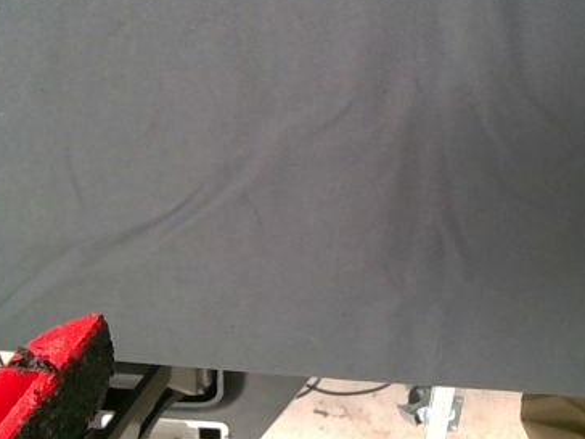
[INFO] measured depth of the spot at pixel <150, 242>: 0.295 metres
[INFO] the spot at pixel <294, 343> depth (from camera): 0.311 metres
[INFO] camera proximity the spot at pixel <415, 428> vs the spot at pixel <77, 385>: the spot at pixel <77, 385>
